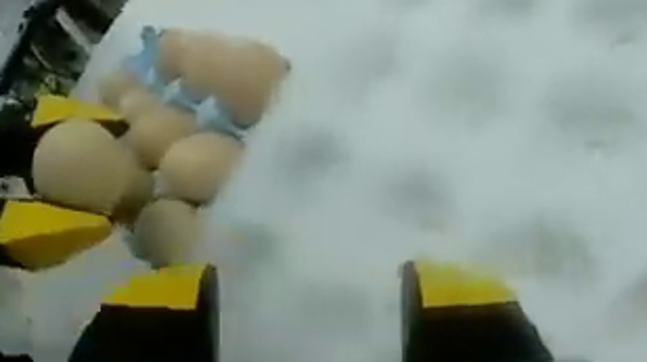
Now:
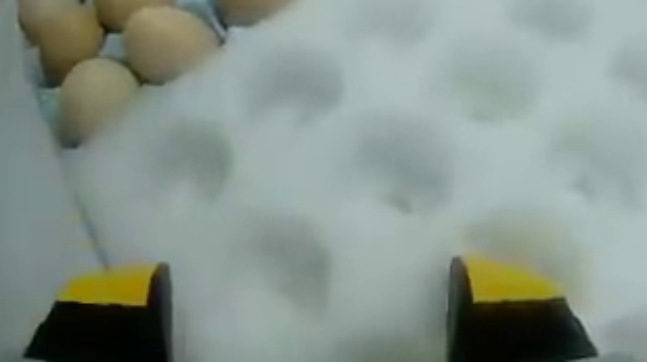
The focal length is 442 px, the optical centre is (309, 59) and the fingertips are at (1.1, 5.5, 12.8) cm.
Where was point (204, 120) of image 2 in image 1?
[250, 219]
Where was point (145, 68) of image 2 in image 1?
[192, 194]
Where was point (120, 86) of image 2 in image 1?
[181, 219]
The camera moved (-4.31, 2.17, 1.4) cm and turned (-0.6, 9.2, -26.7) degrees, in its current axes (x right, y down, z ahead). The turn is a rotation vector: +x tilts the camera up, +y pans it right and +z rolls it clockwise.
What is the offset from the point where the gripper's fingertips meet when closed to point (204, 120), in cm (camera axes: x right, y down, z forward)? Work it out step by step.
In image 1: (250, 219)
Lens distortion: small
With the camera's turn undone = (250, 219) rotated by (0.6, -9.2, 26.7) degrees = (110, 159)
Disparity in x = 110 − 204 = -94 px
Pixels from centre = 110 − 309 = -199 px
Depth = (focal length × move right − pixels from centre × move ahead) ÷ disparity = (442 × (-4.31) − (-199) × 1.4) ÷ (-94) = (-1905.02 − (-278.6)) ÷ (-94) = -1626.42 ÷ (-94) = 17.3 cm
Right of the camera ≈ -4.3 cm
Down from the camera ≈ 2.5 cm
From the fingertips = (right, down, depth) − fingertips = (-4.3, 2.5, 17.3) − (1.1, 5.5, 12.8) = (-5.4, -3.0, 4.5) cm
Would closing now pinch that exact spot? no
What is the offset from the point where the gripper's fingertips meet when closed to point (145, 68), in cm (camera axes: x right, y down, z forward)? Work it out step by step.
In image 1: (192, 194)
Lens distortion: small
With the camera's turn undone = (192, 194) rotated by (0.6, -9.2, 26.7) degrees = (63, 110)
Disparity in x = 63 − 145 = -82 px
Pixels from centre = 63 − 309 = -246 px
Depth = (focal length × move right − pixels from centre × move ahead) ÷ disparity = (442 × (-4.31) − (-246) × 1.4) ÷ (-82) = (-1905.02 − (-344.4)) ÷ (-82) = -1560.62 ÷ (-82) = 19.0 cm
Right of the camera ≈ -7.5 cm
Down from the camera ≈ 0.4 cm
From the fingertips = (right, down, depth) − fingertips = (-7.5, 0.4, 19.0) − (1.1, 5.5, 12.8) = (-8.6, -5.1, 6.2) cm
Would closing now pinch that exact spot? no
